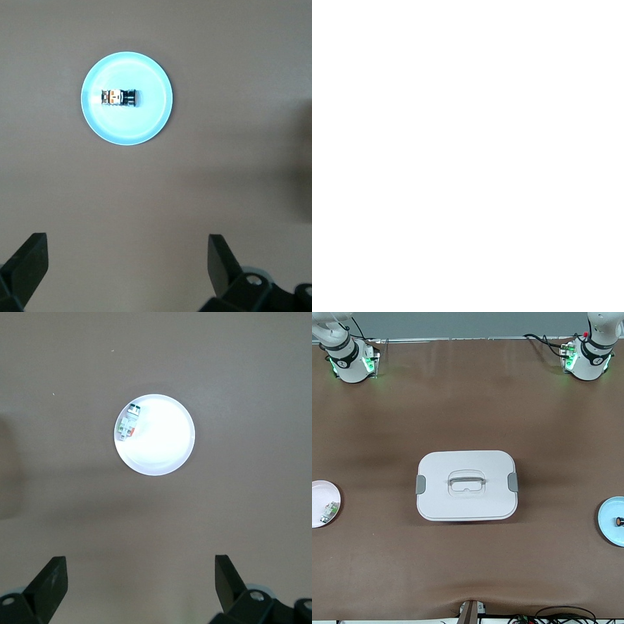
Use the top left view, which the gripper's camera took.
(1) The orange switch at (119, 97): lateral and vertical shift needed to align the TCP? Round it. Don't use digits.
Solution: left by four centimetres, up by thirteen centimetres
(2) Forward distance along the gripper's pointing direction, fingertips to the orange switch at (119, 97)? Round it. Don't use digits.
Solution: thirty-eight centimetres
